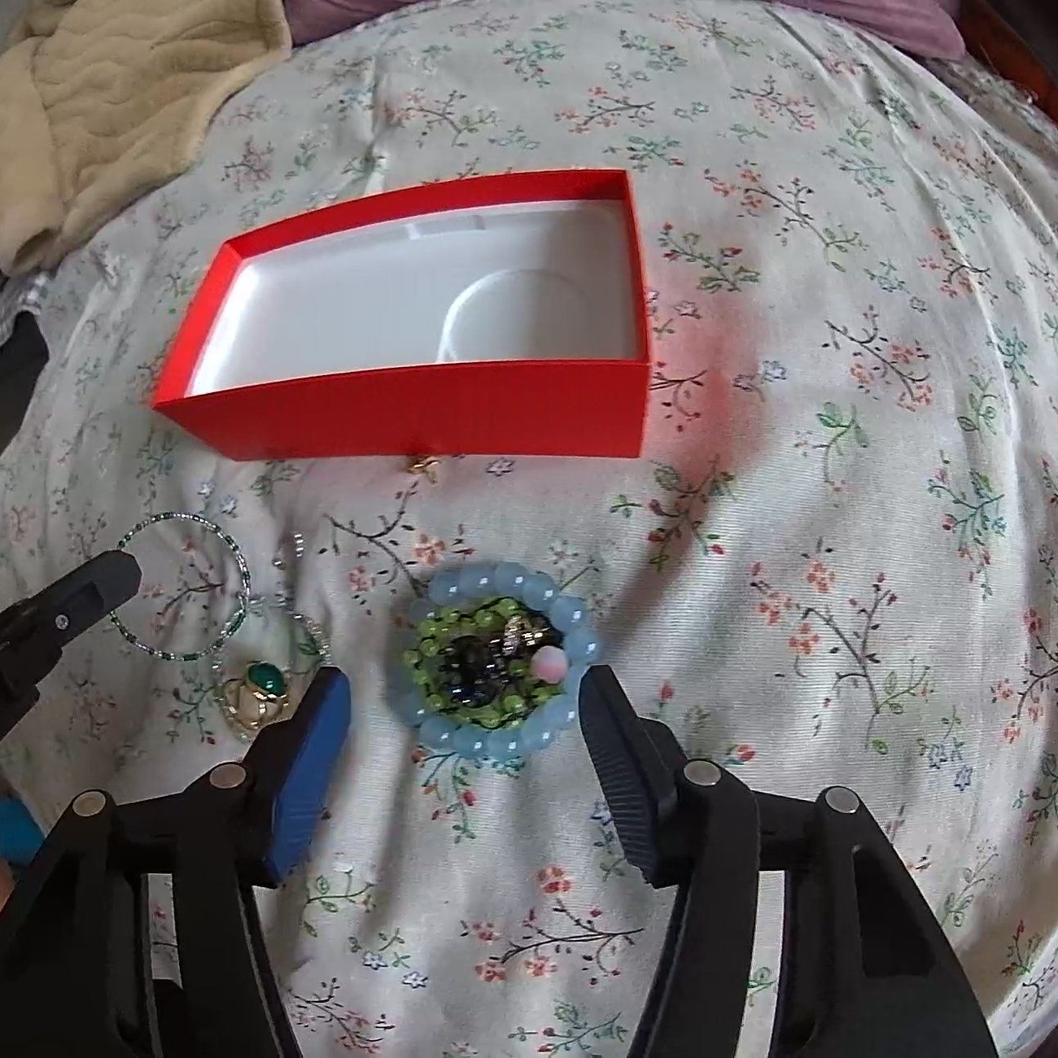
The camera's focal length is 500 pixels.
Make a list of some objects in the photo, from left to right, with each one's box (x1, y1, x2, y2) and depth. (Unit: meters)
1. red box: [152, 169, 652, 461]; 0.157 m
2. blue beaded bracelet: [393, 562, 600, 761]; 0.169 m
3. green beaded bracelet: [402, 596, 556, 732]; 0.156 m
4. pink bead: [530, 645, 570, 684]; 0.153 m

